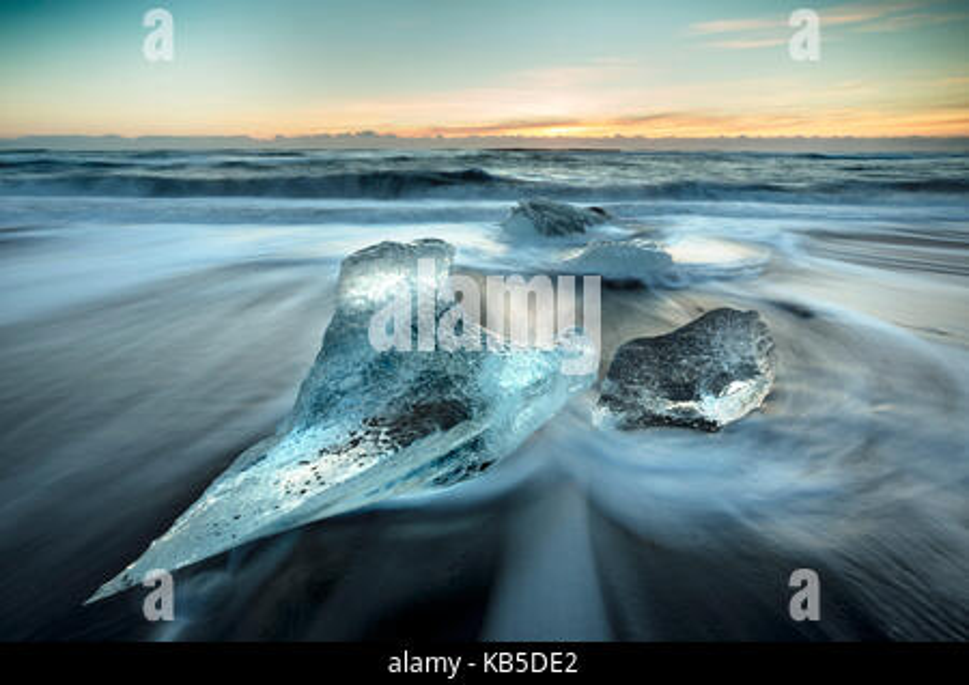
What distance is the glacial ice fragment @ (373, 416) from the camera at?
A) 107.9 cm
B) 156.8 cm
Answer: A
